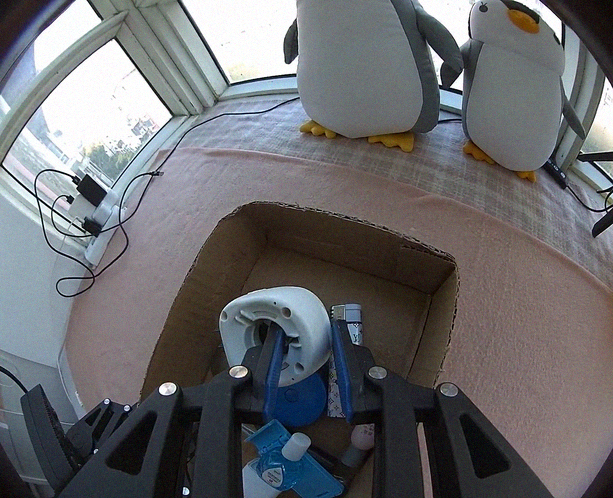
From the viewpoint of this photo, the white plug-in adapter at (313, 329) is 4.3 in away.
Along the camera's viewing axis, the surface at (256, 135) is 12.6 in out.
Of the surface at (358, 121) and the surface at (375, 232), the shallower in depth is the surface at (375, 232).
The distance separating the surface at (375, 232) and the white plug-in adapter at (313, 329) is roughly 2.7 in.
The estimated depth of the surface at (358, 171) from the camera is 9.2 in.
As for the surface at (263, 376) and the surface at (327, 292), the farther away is the surface at (327, 292).
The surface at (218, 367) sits 7.4 in from the camera.
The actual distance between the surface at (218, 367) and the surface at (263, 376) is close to 5.3 in.
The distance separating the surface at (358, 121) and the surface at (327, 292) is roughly 7.7 in.
